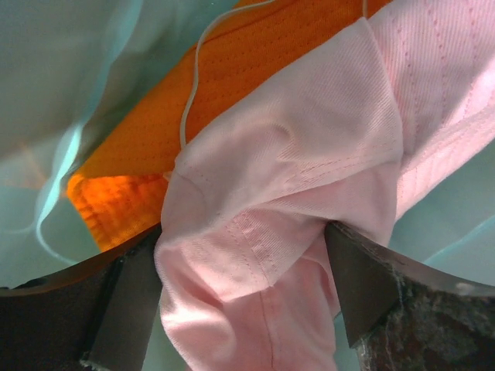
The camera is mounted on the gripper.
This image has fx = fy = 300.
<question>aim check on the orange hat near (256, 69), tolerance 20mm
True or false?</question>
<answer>False</answer>
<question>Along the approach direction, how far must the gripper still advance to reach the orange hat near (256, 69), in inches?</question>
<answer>About 1.5in</answer>
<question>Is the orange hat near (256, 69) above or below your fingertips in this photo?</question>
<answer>Above</answer>
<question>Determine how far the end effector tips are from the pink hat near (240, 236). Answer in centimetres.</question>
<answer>About 2.8cm</answer>
